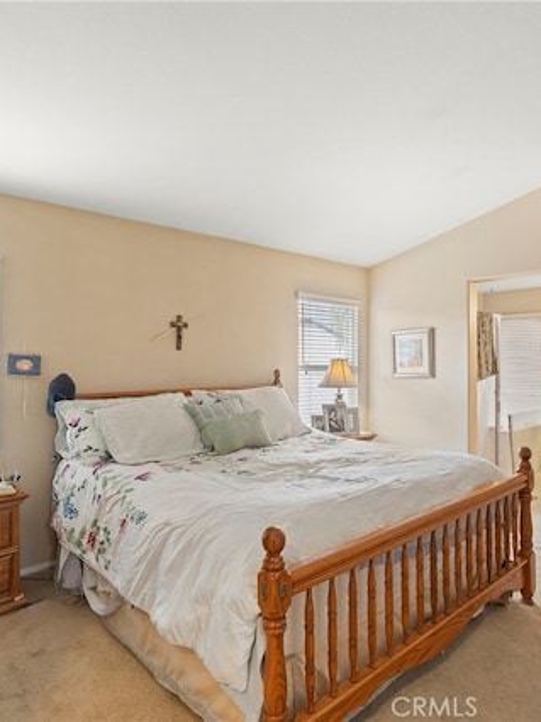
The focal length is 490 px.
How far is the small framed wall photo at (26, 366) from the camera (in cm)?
302.8
